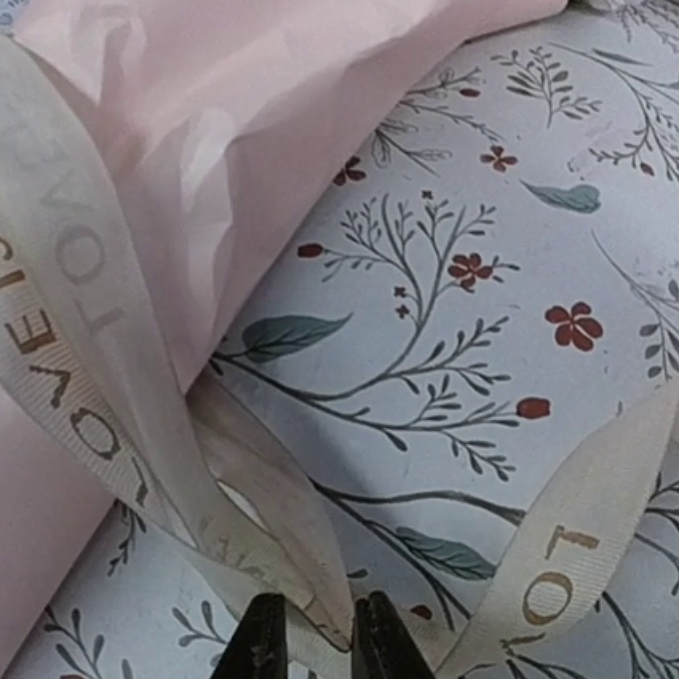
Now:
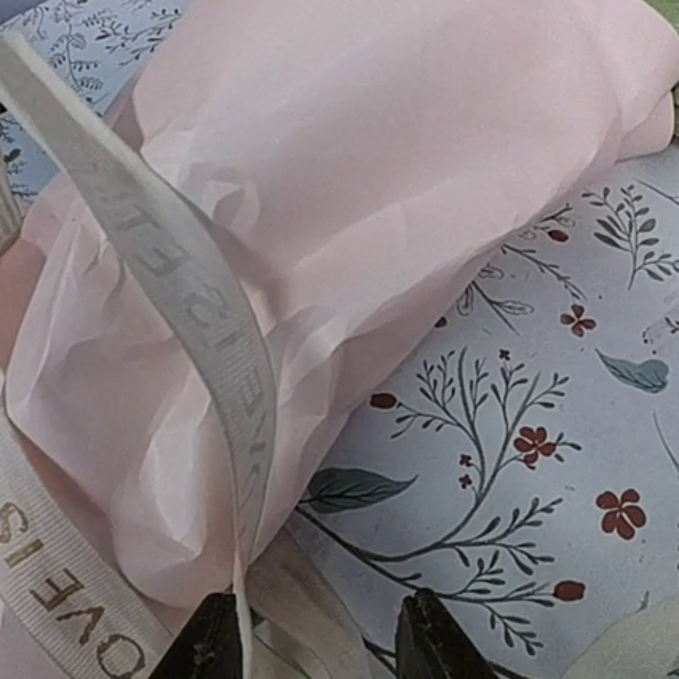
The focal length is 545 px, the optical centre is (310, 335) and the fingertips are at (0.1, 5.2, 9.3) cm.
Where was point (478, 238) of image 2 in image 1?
[357, 44]
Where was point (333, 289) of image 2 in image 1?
[221, 97]
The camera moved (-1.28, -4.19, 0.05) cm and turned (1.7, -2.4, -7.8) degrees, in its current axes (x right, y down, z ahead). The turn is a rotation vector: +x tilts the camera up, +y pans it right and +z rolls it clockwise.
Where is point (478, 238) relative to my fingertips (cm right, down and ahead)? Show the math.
Same point in image 1: (357, 44)
Lens distortion: too large to triangulate
Depth ≈ 12.0 cm
Right of the camera ≈ 3.9 cm
Down from the camera ≈ -2.2 cm
Offset = (right, down, depth) − fingertips = (3.9, -2.2, 12.0) − (0.1, 5.2, 9.3) = (3.8, -7.4, 2.7) cm
Between the fingers? no
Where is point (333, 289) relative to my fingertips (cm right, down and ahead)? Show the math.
Same point in image 1: (221, 97)
Lens distortion: too large to triangulate
Depth ≈ 11.4 cm
Right of the camera = (x − centre x) × depth / focal length = (333 − 310) × 11.4 / 545 = 0.5 cm
Down from the camera = (y − centre y) × depth / focal length = (289 − 335) × 11.4 / 545 = -1.0 cm
Offset = (right, down, depth) − fingertips = (0.5, -1.0, 11.4) − (0.1, 5.2, 9.3) = (0.4, -6.2, 2.1) cm
Between the fingers? no
